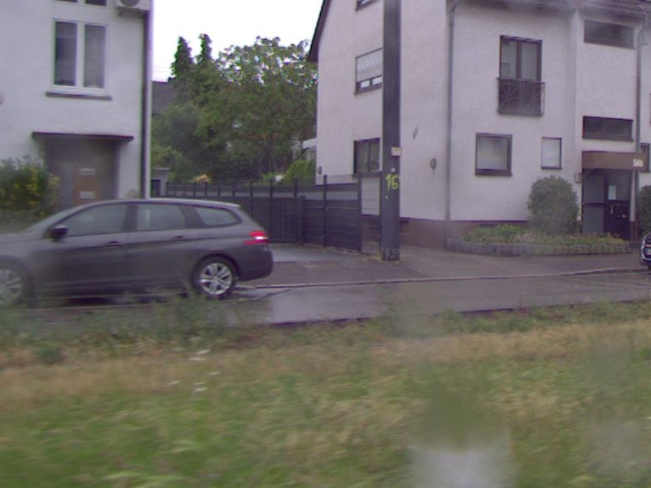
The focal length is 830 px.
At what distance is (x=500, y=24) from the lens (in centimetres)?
2314

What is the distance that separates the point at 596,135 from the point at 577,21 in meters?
3.30

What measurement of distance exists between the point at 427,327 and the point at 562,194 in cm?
1462

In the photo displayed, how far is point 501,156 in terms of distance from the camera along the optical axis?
78.0 feet

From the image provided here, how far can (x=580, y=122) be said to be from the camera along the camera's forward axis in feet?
86.2

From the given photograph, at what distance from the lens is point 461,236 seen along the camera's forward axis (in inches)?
862

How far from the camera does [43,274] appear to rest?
12.2 meters

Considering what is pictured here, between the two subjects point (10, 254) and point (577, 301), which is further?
point (10, 254)

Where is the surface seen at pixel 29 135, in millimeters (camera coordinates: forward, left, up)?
(19455, 6229, 2288)

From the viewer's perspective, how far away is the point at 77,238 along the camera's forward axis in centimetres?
1231

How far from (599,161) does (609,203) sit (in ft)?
4.24

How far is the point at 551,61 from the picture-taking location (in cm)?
2384

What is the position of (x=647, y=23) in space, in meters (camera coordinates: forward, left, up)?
(24.90, -10.17, 6.75)

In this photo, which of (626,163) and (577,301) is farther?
(626,163)

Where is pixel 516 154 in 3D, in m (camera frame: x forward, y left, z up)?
(23.62, -5.56, 2.50)

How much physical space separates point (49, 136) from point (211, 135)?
155ft

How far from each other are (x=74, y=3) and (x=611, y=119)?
51.0 feet

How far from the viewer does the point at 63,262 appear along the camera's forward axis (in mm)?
12276

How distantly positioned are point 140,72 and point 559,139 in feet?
38.8

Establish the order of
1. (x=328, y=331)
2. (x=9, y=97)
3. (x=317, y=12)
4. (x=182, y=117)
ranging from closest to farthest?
(x=328, y=331) → (x=9, y=97) → (x=317, y=12) → (x=182, y=117)

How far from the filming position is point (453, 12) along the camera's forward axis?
22.7 meters

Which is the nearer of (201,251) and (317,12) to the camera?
(201,251)

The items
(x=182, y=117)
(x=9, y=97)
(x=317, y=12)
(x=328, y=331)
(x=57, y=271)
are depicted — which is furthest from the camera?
(x=182, y=117)
